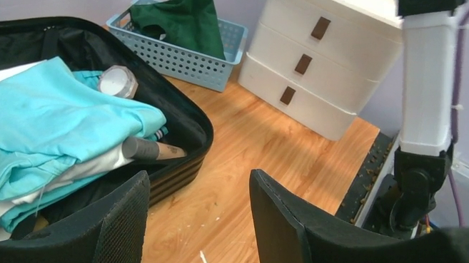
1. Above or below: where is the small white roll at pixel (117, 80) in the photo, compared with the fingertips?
above
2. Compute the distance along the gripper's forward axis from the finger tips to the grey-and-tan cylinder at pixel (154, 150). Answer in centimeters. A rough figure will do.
18 centimeters
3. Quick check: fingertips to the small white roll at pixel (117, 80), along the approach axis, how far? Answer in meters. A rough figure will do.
0.32 meters
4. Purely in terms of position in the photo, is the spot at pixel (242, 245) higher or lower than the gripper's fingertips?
lower
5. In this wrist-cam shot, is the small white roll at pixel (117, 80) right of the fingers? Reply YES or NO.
NO
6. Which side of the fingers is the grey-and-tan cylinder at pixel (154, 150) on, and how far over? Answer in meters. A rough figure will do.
0.07 meters to the left
